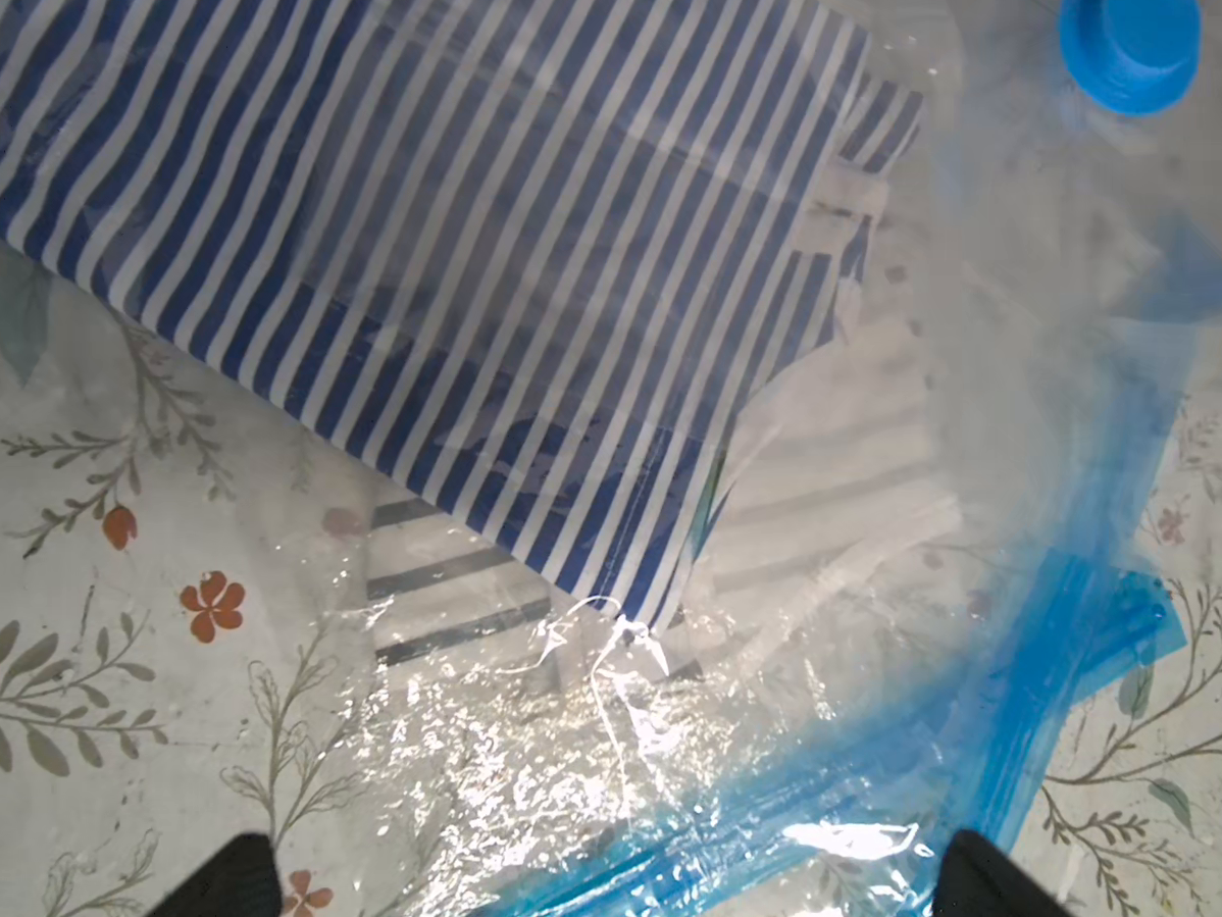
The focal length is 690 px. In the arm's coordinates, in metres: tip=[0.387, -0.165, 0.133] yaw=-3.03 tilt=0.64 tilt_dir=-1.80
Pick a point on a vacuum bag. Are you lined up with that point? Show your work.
Vacuum bag: pixel (524, 749)
Where the gripper would land, going straight down: (508, 708)
Gap right in the picture ≈ 0.005 m
Gap up in the picture ≈ -0.011 m
Picture right, in the arm's axes = (cos(yaw), sin(yaw)) = (cos(-3.03), sin(-3.03)) = (-0.994, -0.111)
Picture up, in the arm's axes = (-sin(yaw), cos(yaw)) = (0.111, -0.994)
Move = gap right × picture right + gap up × picture up = 0.005 × (-0.994, -0.111) + (-0.011) × (0.111, -0.994) = (-0.006, 0.010) m
Goal = tip + move = (0.387, -0.165) + (-0.006, 0.010) = (0.381, -0.155) m
Distance to move = √((-0.006)² + 0.010²) = 0.012 m
Lined up (within 0.02 m)? 0.012 < 0.02, so yes
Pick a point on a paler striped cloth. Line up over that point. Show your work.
Paler striped cloth: pixel (820, 473)
Where the gripper would land, going straight down: (508, 708)
Gap right in the picture ≈ 0.105 m
Gap up in the picture ≈ 0.070 m
Picture right, in the arm's axes = (cos(yaw), sin(yaw)) = (cos(-3.03), sin(-3.03)) = (-0.994, -0.111)
Picture up, in the arm's axes = (-sin(yaw), cos(yaw)) = (0.111, -0.994)
Move = gap right × picture right + gap up × picture up = 0.105 × (-0.994, -0.111) + 0.070 × (0.111, -0.994) = (-0.097, -0.081) m
Goal = tip + move = (0.387, -0.165) + (-0.097, -0.081) = (0.290, -0.246) m
Distance to move = √((-0.097)² + (-0.081)²) = 0.126 m
Lined up already (within 0.02 m)? 0.126 ≥ 0.02, so no
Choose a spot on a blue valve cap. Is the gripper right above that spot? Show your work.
Blue valve cap: pixel (1129, 38)
Where the gripper would land, going straight down: (508, 708)
Gap right in the picture ≈ 0.223 m
Gap up in the picture ≈ 0.224 m
Picture right, in the arm's axes = (cos(yaw), sin(yaw)) = (cos(-3.03), sin(-3.03)) = (-0.994, -0.111)
Picture up, in the arm's axes = (-sin(yaw), cos(yaw)) = (0.111, -0.994)
Move = gap right × picture right + gap up × picture up = 0.223 × (-0.994, -0.111) + 0.224 × (0.111, -0.994) = (-0.197, -0.247) m
Goal = tip + move = (0.387, -0.165) + (-0.197, -0.247) = (0.190, -0.412) m
Distance to move = √((-0.197)² + (-0.247)²) = 0.316 m
Lined up (within 0.02 m)? 0.316 ≥ 0.02, so no
